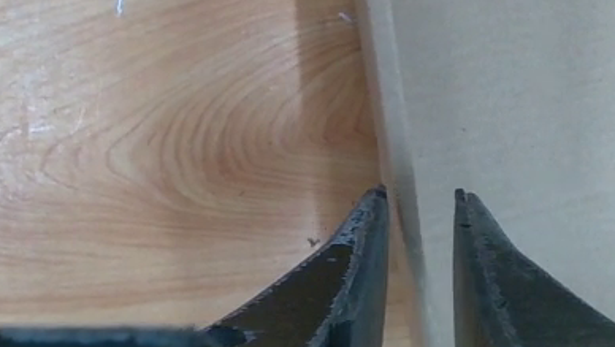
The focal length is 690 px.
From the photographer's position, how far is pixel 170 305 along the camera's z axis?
185mm

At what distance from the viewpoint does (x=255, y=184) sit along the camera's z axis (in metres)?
0.182

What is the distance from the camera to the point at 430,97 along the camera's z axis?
0.180 metres

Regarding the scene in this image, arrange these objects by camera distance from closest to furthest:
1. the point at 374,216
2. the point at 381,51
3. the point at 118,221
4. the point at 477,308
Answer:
the point at 477,308 → the point at 374,216 → the point at 381,51 → the point at 118,221

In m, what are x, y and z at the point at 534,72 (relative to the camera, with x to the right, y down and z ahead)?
(0.064, -0.029, 0.185)

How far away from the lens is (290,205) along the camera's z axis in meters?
0.186

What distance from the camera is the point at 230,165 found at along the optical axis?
0.180 meters

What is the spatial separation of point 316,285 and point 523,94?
0.375ft

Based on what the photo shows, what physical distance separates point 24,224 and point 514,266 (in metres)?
0.120

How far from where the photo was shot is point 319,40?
177 millimetres

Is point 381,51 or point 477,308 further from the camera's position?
point 381,51

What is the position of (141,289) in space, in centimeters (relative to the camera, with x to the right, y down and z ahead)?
(-4.0, 2.9, 18.2)

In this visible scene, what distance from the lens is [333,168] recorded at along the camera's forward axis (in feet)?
0.610

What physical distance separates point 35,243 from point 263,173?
5.5 centimetres

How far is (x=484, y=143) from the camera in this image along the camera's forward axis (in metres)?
0.185

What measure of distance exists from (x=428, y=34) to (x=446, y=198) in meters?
0.045

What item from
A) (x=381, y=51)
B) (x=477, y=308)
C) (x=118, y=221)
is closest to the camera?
(x=477, y=308)

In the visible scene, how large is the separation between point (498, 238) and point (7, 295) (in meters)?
0.120

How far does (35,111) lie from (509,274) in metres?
0.118

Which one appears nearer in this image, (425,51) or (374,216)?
(374,216)

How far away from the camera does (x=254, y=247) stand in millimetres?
186

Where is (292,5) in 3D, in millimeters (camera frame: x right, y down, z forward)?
(-3, -42, 173)

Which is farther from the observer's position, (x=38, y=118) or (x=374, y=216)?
(x=38, y=118)
